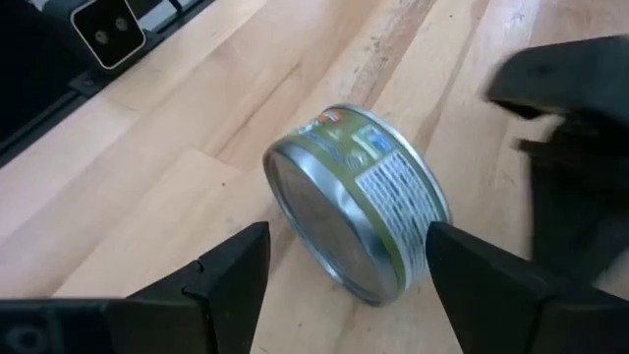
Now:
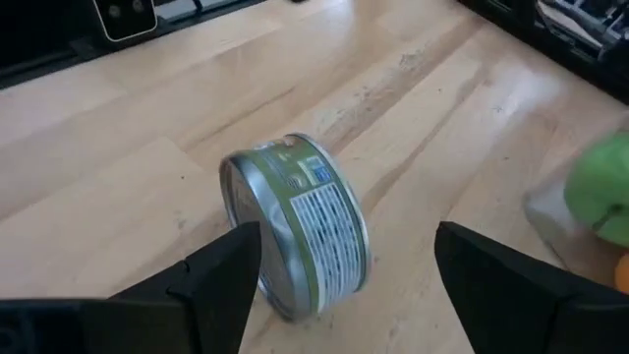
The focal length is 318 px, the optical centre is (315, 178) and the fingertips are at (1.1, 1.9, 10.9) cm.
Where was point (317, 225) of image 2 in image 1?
[391, 201]
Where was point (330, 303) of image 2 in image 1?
[416, 277]
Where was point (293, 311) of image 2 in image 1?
[379, 293]
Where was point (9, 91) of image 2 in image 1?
[32, 149]
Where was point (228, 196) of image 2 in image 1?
[278, 190]
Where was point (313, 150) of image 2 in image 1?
[363, 120]
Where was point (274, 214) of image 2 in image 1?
[342, 200]
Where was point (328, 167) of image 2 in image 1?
[386, 134]
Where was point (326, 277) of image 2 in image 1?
[410, 254]
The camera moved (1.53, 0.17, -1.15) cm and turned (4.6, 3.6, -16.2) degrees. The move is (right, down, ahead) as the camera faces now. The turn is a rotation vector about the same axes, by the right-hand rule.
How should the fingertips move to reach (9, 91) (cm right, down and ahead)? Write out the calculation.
Same point in image 1: (32, 149)
Lens distortion: small
Without the rotation = (32, 149) rotated by (-4.6, -3.6, 16.2) degrees = (16, 89)
Shift in x = 16 − 9 = 7 px, too small to triangulate
Estimated depth ≈ 20.9 cm
Right of the camera ≈ -20.4 cm
Down from the camera ≈ -5.7 cm
Offset = (right, down, depth) − fingertips = (-20.4, -5.7, 20.9) − (1.1, 1.9, 10.9) = (-21.5, -7.6, 10.0) cm
Is that point where the fingertips would close? no
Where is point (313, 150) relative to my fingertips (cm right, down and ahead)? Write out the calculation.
Same point in image 1: (363, 120)
Lens distortion: small
Without the rotation = (363, 120) rotated by (-4.6, -3.6, 16.2) degrees = (353, 159)
Shift in x = 353 − 313 = 40 px
Pixels from centre = 353 − 315 = 38 px
Depth = (focal length × move right − pixels from centre × move ahead) ÷ shift = (318 × 1.53 − 38 × (-1.15)) ÷ 40 = (486.54 − (-43.7)) ÷ 40 = 530.24 ÷ 40 = 13.3 cm
Right of the camera = (x − centre x) × depth ÷ focal length = (313 − 315) × 13.3 ÷ 318 = -0.1 cm
Down from the camera = (y − centre y) × depth ÷ focal length = (150 − 178) × 13.3 ÷ 318 = -1.2 cm
Offset = (right, down, depth) − fingertips = (-0.1, -1.2, 13.3) − (1.1, 1.9, 10.9) = (-1.2, -3.1, 2.4) cm
Is that point where the fingertips would close? no
